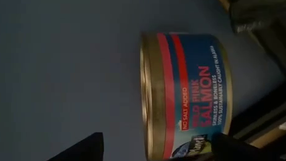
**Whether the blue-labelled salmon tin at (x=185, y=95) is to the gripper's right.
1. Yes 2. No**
1. Yes

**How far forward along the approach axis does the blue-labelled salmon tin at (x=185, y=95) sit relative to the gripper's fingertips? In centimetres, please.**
0.7 centimetres

